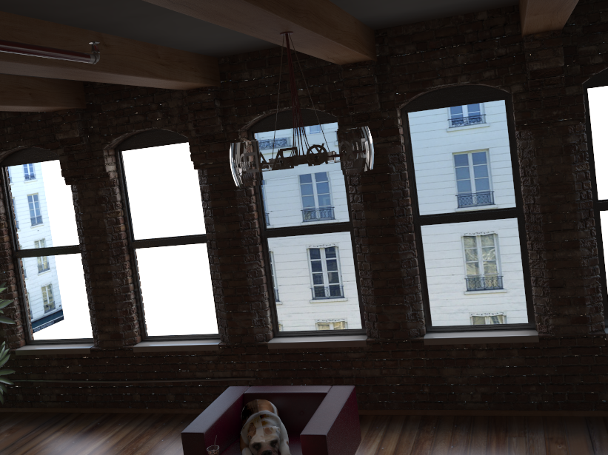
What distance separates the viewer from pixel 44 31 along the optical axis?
12.2ft

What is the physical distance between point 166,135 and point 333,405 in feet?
10.3

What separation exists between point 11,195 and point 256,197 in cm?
288

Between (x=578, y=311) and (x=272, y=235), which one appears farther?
(x=272, y=235)

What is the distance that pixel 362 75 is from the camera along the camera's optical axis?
5.39 m

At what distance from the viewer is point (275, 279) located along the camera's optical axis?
250 inches

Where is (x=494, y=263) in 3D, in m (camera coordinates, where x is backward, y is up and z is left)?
(-5.70, -0.31, -1.64)

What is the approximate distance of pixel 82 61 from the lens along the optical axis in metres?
3.06

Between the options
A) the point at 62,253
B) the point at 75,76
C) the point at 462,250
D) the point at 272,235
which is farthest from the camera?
the point at 62,253

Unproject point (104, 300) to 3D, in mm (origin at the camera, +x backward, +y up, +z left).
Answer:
(-6753, -745, 2040)

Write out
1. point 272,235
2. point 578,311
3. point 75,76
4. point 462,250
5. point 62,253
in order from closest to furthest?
point 75,76 → point 578,311 → point 462,250 → point 272,235 → point 62,253

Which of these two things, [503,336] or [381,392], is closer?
[503,336]

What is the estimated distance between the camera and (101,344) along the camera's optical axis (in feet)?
22.4

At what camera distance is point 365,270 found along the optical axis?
5919mm

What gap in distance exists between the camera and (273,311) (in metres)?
6.38

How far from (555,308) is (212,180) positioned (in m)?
3.23

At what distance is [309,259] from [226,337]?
112 centimetres

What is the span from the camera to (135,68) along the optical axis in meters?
4.60

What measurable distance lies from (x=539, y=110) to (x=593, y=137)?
0.54m

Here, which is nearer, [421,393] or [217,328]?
[421,393]

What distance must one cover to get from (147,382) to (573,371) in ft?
13.1

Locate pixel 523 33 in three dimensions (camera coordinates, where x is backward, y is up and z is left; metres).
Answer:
(-4.89, 1.47, -1.66)

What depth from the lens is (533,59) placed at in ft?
16.4
